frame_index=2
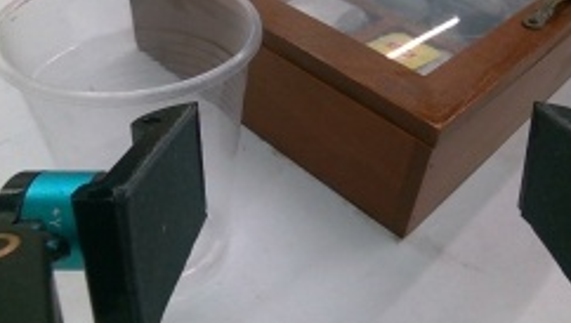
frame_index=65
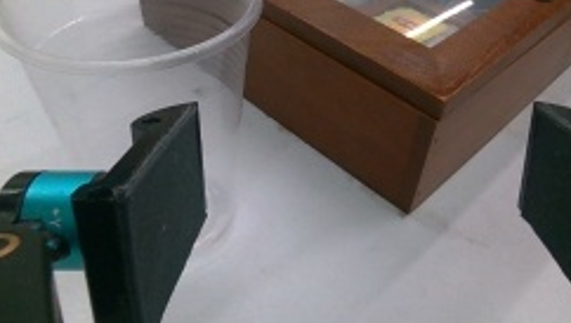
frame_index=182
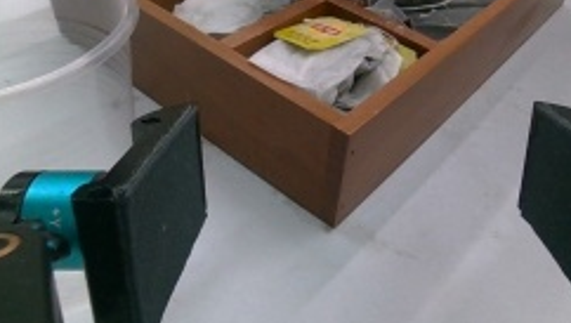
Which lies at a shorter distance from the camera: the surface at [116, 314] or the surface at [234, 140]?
Looks like the surface at [116, 314].
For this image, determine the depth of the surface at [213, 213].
0.21 m from the camera.
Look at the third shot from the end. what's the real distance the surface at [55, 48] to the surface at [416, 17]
Approximately 0.16 m.
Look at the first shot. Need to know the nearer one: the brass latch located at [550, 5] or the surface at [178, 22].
The surface at [178, 22] is closer.
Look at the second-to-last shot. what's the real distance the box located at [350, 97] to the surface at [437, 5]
Estimated: 0.07 m.
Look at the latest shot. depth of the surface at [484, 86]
Estimated at 0.27 m.
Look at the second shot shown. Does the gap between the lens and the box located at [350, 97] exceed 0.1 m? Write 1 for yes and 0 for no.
1
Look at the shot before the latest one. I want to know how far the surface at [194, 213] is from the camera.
The surface at [194, 213] sits about 0.11 m away.
